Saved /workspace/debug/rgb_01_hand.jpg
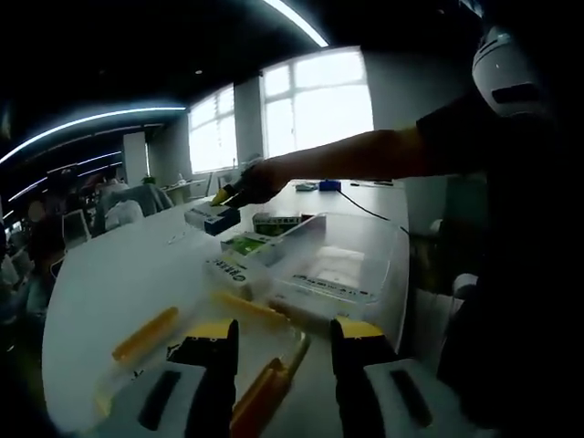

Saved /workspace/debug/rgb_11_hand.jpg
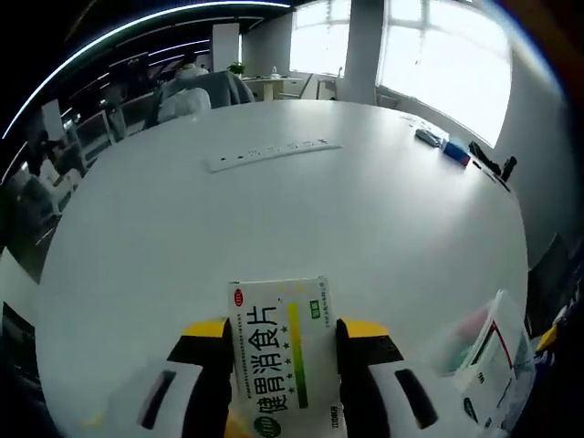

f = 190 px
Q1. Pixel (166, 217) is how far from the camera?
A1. approximately 0.23m

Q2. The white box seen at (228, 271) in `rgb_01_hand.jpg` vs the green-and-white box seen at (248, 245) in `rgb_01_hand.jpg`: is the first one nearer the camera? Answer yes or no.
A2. yes

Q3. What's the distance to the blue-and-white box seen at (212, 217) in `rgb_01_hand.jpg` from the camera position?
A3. approximately 0.40m

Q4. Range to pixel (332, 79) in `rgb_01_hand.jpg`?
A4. approximately 2.00m

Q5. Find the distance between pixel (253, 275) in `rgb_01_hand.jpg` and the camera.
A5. approximately 0.27m

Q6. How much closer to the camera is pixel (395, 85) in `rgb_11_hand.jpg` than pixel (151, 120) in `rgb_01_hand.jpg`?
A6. 2.07m

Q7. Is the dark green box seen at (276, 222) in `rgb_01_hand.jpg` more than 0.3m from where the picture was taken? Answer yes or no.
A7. yes

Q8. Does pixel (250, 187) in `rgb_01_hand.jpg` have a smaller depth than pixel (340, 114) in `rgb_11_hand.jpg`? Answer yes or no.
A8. yes

